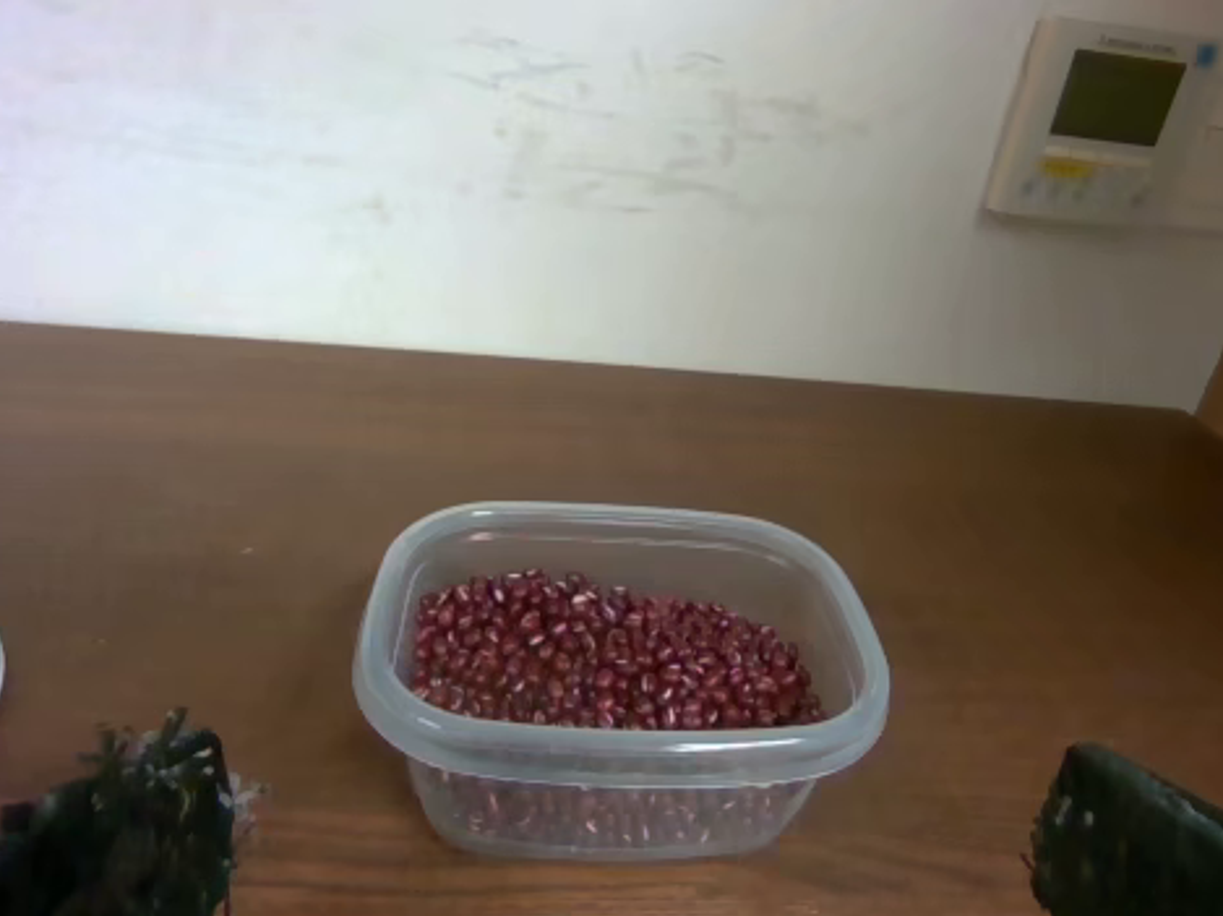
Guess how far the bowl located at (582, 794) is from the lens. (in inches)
9.5 inches
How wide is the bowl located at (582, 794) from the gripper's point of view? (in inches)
6.1 inches
